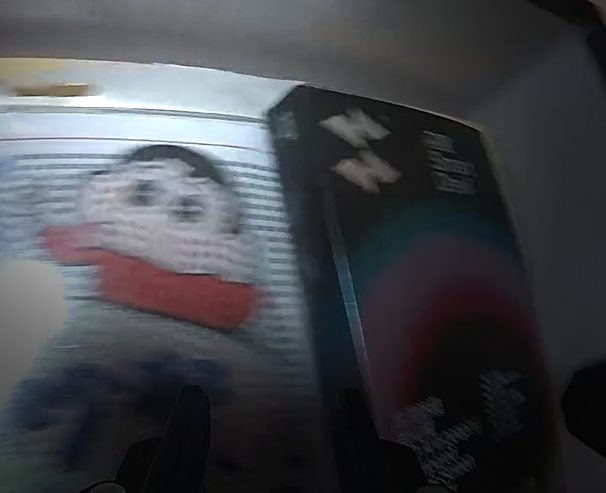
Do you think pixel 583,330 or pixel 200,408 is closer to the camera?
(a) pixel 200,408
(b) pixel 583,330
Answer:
a
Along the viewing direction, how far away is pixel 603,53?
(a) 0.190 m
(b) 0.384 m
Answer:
a
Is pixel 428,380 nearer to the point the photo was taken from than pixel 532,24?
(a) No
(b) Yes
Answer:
b
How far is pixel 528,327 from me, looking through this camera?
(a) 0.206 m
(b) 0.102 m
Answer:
a
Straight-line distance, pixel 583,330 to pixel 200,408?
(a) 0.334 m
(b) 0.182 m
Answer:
b
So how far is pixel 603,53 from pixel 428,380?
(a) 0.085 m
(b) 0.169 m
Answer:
b
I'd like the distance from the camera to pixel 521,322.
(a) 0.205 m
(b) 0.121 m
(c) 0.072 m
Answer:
a
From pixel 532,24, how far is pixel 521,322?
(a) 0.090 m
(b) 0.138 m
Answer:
b
